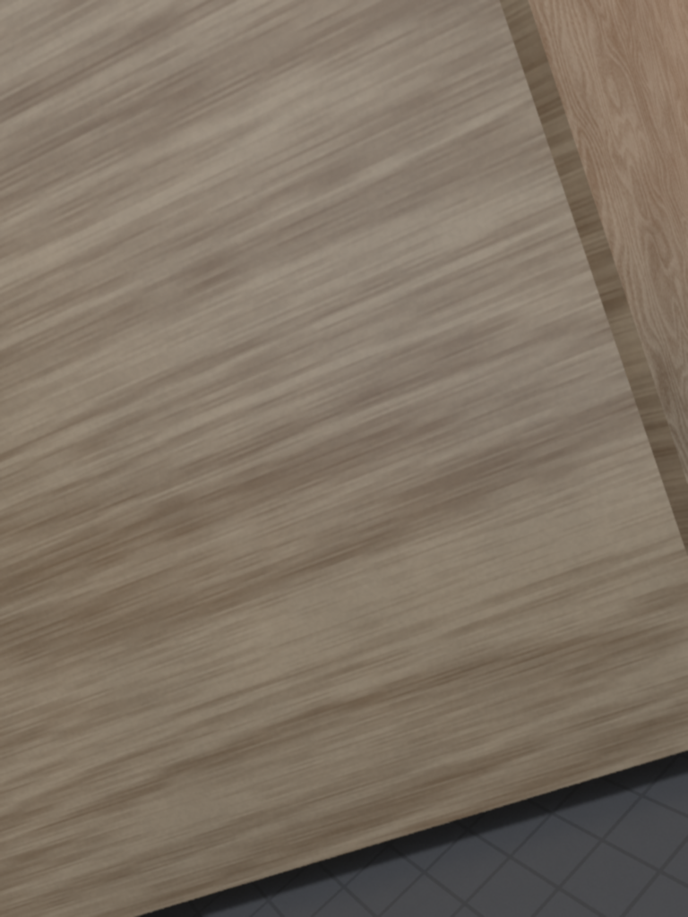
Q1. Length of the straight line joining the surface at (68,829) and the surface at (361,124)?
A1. 116 mm

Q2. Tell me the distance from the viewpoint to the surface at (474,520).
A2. 107 mm

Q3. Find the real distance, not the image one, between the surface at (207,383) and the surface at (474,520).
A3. 41 mm

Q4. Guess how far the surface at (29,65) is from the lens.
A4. 94 mm

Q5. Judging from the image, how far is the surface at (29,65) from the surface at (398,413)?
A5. 62 mm

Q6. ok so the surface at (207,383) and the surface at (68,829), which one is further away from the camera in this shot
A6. the surface at (68,829)

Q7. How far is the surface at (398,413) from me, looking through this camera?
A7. 104 mm

